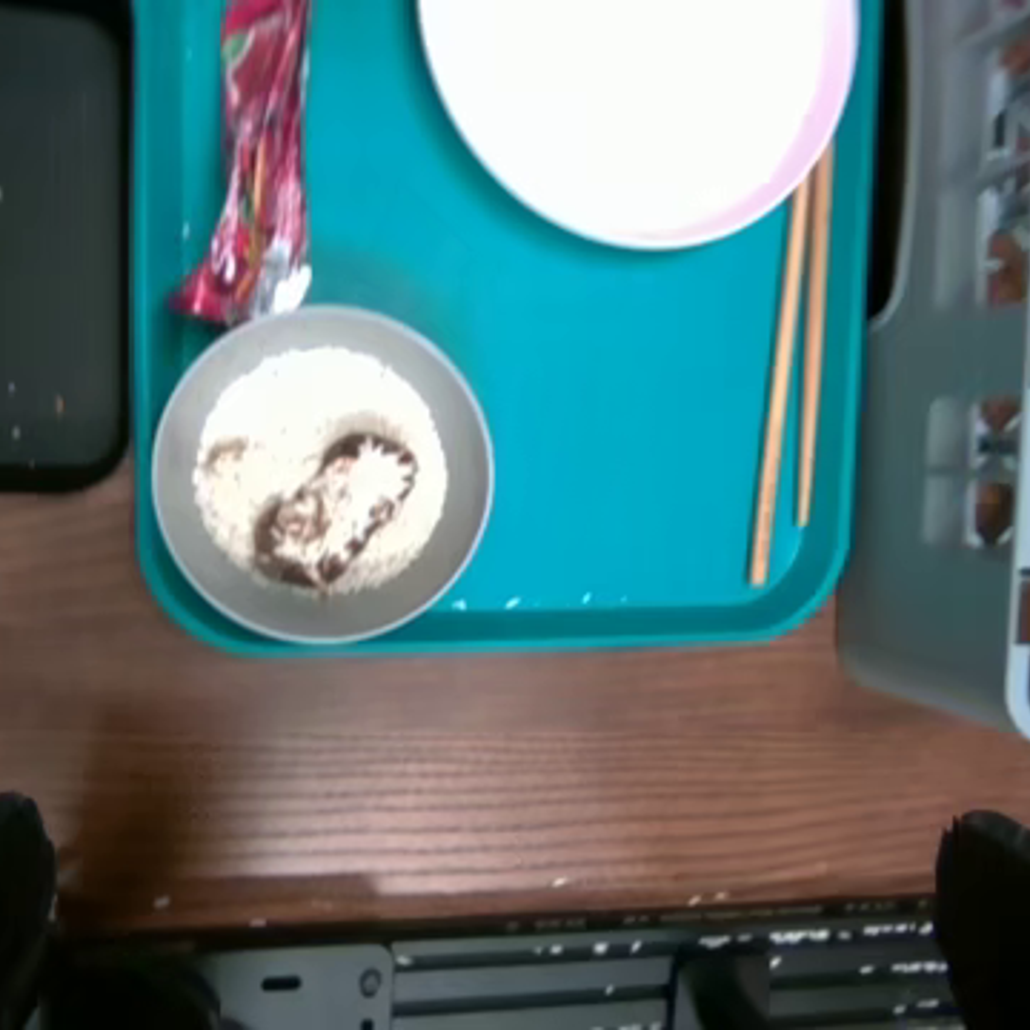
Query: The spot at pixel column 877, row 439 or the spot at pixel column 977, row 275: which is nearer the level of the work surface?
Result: the spot at pixel column 877, row 439
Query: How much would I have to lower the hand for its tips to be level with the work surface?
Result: roughly 293 mm
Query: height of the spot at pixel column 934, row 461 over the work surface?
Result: roughly 56 mm
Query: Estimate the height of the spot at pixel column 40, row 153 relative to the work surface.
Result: roughly 0 mm
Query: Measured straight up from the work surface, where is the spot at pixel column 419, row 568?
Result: roughly 31 mm
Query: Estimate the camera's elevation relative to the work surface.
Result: roughly 383 mm
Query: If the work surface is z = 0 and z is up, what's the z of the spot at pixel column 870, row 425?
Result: roughly 16 mm
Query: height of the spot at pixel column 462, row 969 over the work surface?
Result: roughly 19 mm
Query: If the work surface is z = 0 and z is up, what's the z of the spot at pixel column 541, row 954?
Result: roughly 18 mm
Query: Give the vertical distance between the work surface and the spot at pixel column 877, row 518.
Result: roughly 24 mm
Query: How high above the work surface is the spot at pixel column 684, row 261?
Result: roughly 0 mm
